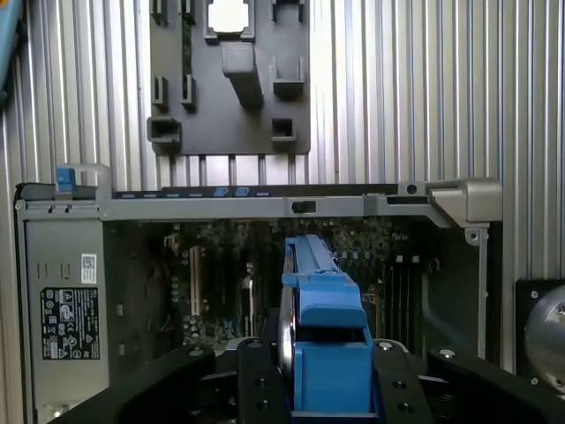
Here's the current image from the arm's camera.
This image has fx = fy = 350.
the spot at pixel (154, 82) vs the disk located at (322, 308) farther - The spot at pixel (154, 82)
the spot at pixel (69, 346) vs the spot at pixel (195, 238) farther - The spot at pixel (195, 238)
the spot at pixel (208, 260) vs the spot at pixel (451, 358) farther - The spot at pixel (208, 260)
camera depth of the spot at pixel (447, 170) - 18 inches
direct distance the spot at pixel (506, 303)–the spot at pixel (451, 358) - 18 inches
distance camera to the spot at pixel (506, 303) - 19 inches
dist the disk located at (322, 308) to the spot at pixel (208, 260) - 14 inches
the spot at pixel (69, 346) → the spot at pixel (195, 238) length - 7 inches
